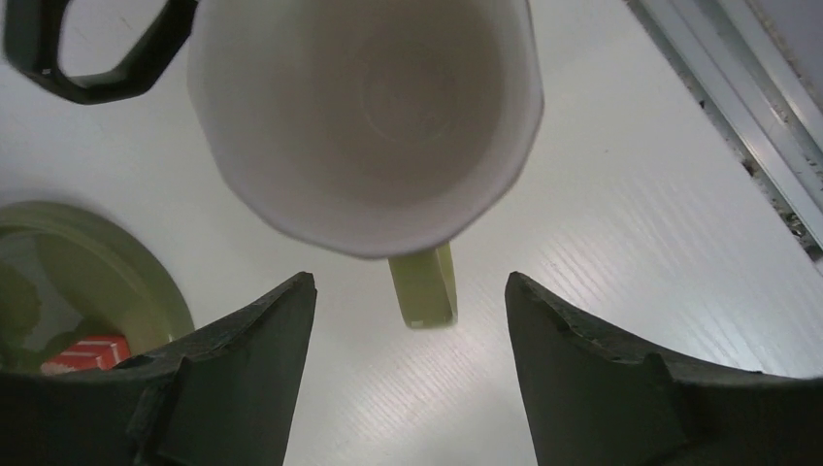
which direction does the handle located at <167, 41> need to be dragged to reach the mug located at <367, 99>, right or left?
right
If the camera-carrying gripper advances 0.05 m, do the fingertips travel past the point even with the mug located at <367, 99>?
no
